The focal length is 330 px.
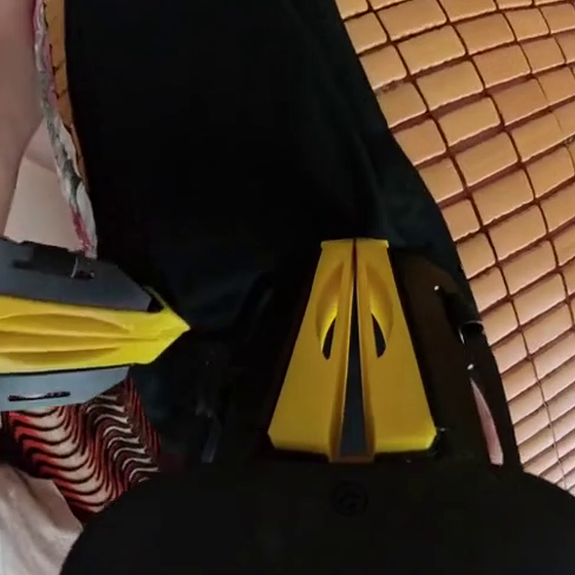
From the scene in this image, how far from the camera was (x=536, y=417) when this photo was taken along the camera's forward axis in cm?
19.1

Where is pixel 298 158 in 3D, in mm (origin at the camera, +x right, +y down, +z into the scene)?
(4, -62, 152)

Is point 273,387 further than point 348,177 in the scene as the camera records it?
No

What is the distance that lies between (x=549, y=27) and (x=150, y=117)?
26.7cm

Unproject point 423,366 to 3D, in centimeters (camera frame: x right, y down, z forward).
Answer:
(3.1, 1.9, 7.1)

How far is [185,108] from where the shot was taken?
0.153 m

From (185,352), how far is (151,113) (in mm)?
131

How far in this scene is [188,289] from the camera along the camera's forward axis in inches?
6.91

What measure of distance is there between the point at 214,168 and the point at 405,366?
13.3 cm

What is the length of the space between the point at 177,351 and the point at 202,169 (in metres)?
0.101

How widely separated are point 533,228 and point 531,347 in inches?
3.21

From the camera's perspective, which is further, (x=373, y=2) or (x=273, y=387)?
(x=373, y=2)

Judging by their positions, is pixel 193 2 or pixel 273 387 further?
pixel 193 2

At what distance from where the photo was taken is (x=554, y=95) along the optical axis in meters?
0.140

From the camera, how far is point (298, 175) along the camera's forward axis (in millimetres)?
154

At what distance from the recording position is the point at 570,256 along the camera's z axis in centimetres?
16.2

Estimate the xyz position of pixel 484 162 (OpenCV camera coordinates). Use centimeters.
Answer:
(11.1, -7.0, 15.5)

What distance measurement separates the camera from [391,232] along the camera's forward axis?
0.494 ft

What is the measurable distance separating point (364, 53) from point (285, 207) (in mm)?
99

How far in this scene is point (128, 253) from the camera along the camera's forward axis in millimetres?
176

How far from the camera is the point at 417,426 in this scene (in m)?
0.061
